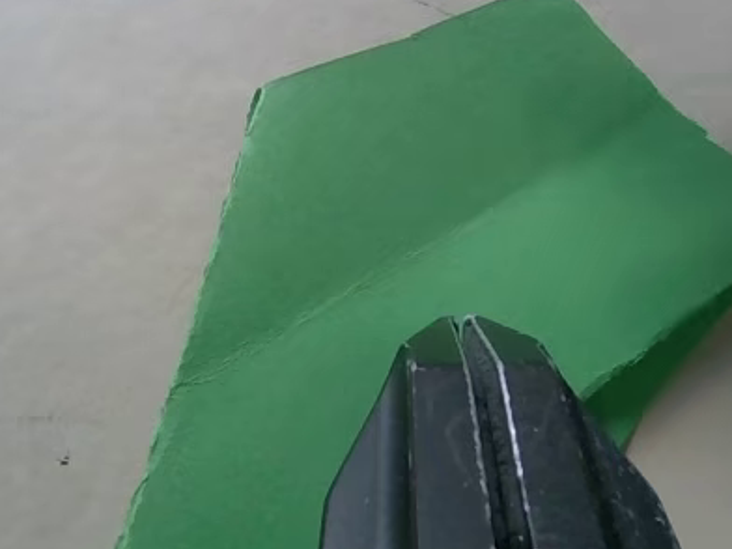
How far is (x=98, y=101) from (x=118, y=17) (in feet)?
0.081

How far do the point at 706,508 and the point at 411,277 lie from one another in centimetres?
5.6

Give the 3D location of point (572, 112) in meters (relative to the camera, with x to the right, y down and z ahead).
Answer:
(0.041, -0.032, 0.146)

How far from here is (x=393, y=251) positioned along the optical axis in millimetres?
118

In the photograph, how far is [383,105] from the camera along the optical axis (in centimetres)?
14.1

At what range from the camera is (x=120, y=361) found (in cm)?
10.6

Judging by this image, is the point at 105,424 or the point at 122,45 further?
the point at 122,45

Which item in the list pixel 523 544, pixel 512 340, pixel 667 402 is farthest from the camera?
pixel 667 402

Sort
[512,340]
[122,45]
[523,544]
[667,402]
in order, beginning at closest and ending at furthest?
1. [523,544]
2. [512,340]
3. [667,402]
4. [122,45]

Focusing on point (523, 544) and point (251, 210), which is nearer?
point (523, 544)

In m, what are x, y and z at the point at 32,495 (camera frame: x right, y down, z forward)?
(-0.042, 0.028, 0.093)

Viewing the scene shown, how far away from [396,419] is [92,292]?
60 millimetres

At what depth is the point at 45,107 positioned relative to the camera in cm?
13.3

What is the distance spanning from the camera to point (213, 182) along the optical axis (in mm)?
128

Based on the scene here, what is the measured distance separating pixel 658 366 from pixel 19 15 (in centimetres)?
13.4

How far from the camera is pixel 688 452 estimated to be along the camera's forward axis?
4.28 inches

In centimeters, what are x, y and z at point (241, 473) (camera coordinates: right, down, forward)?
(-1.5, 2.5, 9.2)

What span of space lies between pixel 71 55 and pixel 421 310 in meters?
0.085

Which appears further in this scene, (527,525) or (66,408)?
(66,408)

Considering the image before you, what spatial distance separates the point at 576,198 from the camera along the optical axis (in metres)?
0.131

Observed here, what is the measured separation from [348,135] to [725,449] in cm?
8.3

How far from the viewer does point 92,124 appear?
13.2 cm

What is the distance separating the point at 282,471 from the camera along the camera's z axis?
9.2cm
